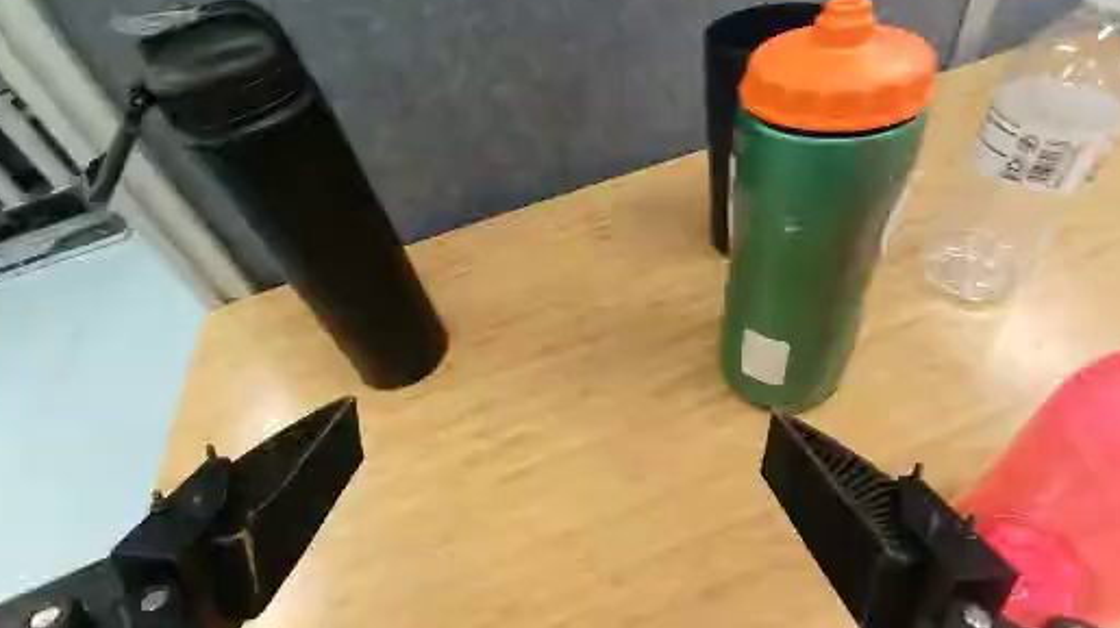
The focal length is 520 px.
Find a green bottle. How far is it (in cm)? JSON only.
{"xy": [834, 90], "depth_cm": 18.6}
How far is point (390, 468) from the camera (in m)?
0.338
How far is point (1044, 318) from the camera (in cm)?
33.5
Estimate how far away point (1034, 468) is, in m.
0.187
